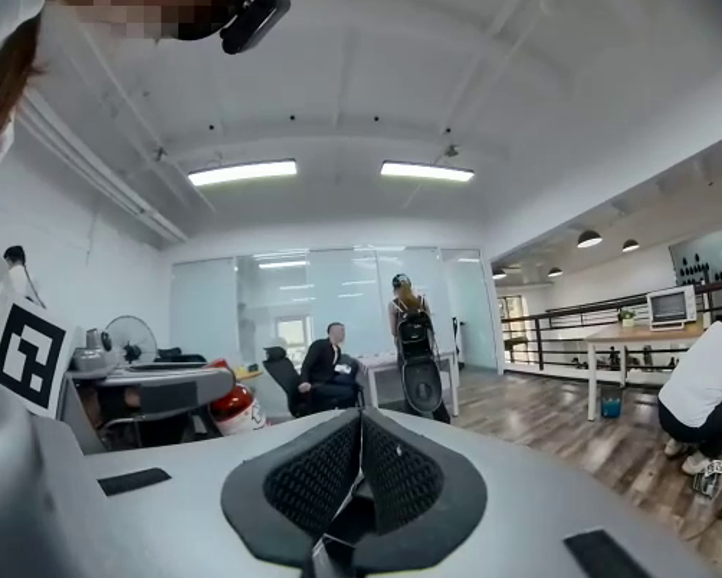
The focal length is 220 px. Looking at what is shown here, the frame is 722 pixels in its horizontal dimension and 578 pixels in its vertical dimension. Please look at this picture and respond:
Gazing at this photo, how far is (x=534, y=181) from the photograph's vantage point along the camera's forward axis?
2564 mm

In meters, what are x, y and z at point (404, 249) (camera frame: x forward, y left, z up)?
(3.491, -0.711, 0.647)

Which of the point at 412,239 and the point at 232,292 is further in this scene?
the point at 412,239

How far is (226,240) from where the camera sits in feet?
10.094

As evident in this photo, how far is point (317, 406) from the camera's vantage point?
6.443 feet

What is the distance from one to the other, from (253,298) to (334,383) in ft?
5.863

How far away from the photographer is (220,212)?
123.13 inches

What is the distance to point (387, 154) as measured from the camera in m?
2.985

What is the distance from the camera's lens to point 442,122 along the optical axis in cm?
255.5

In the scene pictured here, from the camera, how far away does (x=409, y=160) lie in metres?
3.099

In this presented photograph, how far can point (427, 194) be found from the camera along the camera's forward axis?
146.53 inches

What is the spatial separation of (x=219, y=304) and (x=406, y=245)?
9.955 ft

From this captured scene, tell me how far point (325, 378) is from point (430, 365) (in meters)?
1.084

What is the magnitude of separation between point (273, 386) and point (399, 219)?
323.6cm

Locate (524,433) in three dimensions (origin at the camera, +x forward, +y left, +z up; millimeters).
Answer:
(1375, -1415, -1220)

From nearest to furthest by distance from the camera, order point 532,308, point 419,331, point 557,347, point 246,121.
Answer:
point 419,331 < point 246,121 < point 557,347 < point 532,308

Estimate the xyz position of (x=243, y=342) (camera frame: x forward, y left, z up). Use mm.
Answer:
(2864, 1698, -761)

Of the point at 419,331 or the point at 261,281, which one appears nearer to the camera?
the point at 419,331

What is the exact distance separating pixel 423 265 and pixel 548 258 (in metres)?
3.489

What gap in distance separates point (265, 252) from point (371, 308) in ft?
5.978

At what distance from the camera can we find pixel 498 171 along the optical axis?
124.46 inches

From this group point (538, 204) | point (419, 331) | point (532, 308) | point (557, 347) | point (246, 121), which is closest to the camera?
point (419, 331)

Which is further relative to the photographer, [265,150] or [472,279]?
[472,279]
